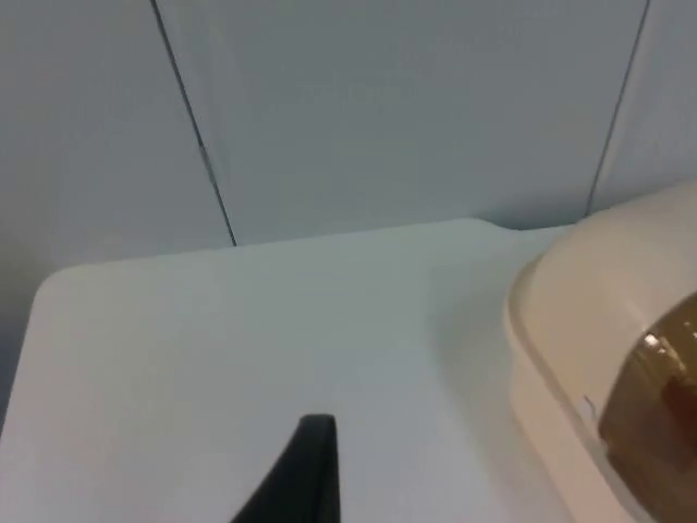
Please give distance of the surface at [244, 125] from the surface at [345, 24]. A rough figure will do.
The estimated distance from the surface at [345, 24] to the surface at [244, 125] is 13cm.
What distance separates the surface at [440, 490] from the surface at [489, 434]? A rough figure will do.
The segment joining the surface at [440, 490] and the surface at [489, 434] has a length of 7cm.
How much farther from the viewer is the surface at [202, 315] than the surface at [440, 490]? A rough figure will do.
Depth-wise, the surface at [202, 315] exceeds the surface at [440, 490] by 14cm.
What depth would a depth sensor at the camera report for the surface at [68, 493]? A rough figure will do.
The picture puts the surface at [68, 493] at a depth of 58cm.
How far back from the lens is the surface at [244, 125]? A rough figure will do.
The estimated depth of the surface at [244, 125] from the camera is 61cm.
